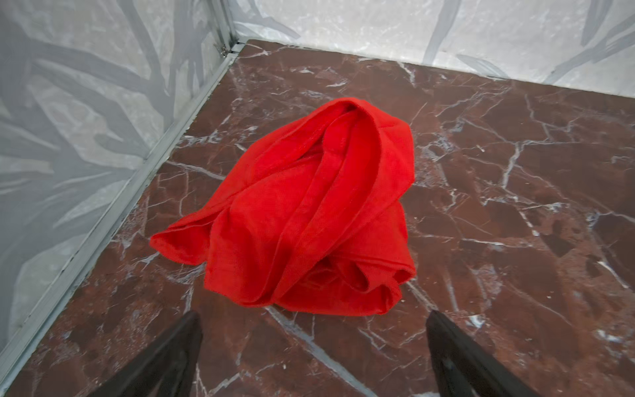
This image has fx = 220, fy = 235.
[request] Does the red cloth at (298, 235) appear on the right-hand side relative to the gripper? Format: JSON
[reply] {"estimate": false}
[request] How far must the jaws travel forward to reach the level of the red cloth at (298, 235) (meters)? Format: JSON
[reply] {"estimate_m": 0.072}
